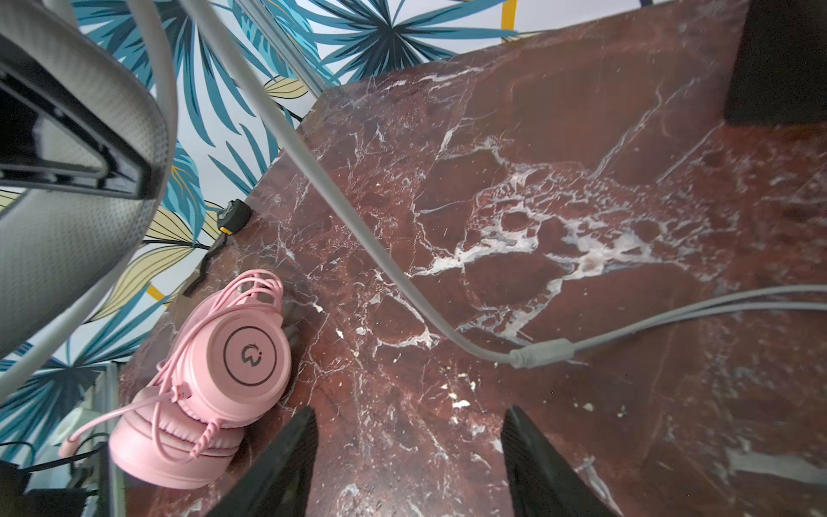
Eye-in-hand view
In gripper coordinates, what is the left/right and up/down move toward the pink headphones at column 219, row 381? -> 15.0 cm to the left / 10.7 cm down
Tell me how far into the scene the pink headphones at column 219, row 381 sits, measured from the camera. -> 23.8 cm
